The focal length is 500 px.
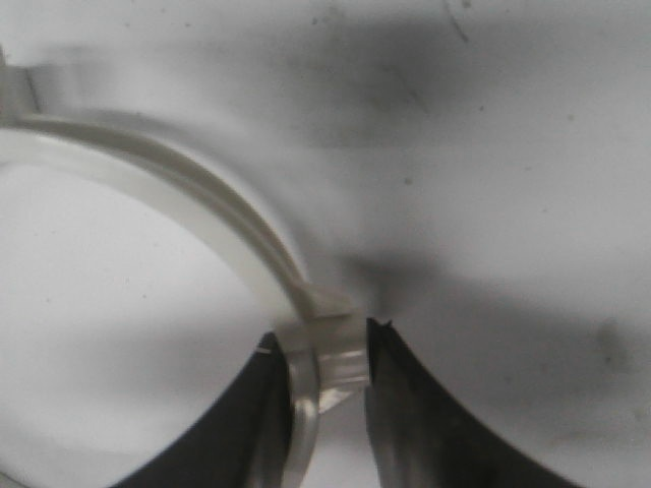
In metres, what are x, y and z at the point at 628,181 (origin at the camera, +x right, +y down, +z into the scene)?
(0.077, -0.013, 0.128)

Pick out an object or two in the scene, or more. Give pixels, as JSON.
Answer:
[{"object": "ring wall", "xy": [203, 203]}]

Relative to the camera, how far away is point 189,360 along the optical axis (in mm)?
141

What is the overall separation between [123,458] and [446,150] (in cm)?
12.6

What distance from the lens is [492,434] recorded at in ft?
0.241

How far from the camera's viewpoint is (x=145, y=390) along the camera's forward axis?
143mm

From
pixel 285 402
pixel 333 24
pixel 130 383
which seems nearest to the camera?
pixel 285 402

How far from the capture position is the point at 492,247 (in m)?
0.132

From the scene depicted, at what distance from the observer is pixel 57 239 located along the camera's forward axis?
134 millimetres

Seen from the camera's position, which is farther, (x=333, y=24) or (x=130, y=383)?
(x=130, y=383)

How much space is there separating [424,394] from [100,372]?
0.100 metres

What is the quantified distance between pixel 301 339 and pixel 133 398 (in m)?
0.068

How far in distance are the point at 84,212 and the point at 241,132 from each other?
0.047 meters

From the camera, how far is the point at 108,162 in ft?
0.332

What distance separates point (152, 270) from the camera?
0.136 meters

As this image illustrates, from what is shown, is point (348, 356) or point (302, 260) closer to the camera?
point (348, 356)

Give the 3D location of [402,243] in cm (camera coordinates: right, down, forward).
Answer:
(2.1, 0.3, 13.3)

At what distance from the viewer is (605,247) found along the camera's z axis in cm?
13.2
